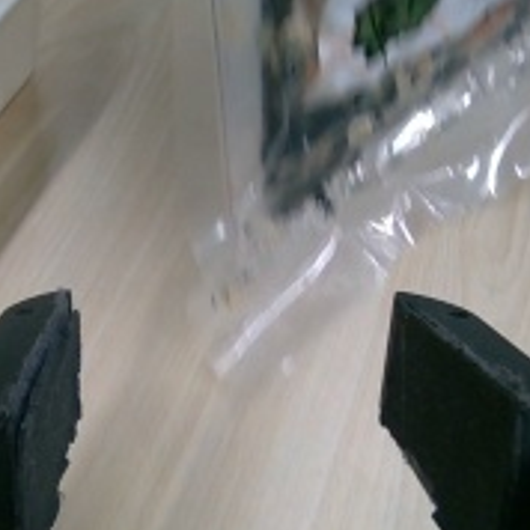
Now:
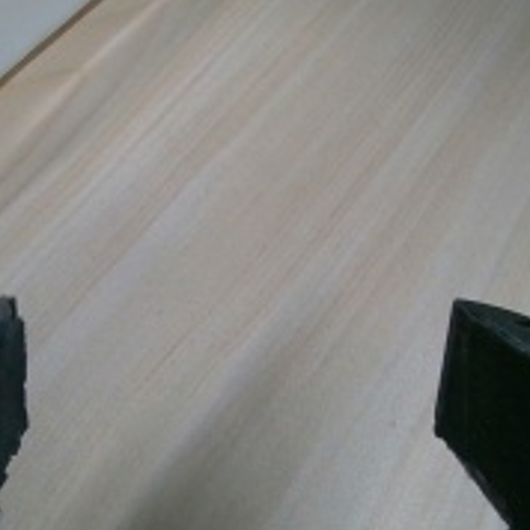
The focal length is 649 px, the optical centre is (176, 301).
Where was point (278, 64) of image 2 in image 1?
hidden
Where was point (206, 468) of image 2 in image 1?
out of view
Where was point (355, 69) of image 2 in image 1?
[141, 339]
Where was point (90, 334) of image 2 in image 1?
out of view
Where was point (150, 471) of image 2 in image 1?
out of view
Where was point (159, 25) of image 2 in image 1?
out of view
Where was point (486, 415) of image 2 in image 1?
on the gripper
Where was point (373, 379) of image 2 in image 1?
out of view
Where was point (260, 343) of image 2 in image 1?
out of view
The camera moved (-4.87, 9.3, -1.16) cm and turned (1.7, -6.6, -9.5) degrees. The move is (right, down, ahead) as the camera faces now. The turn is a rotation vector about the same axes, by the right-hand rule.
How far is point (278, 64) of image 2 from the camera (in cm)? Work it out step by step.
Match in image 1: hidden, so can't triangulate
Depth ≈ 20.7 cm
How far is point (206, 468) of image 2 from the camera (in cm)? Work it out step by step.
Match in image 1: out of view, so can't triangulate
Depth ≈ 14.6 cm
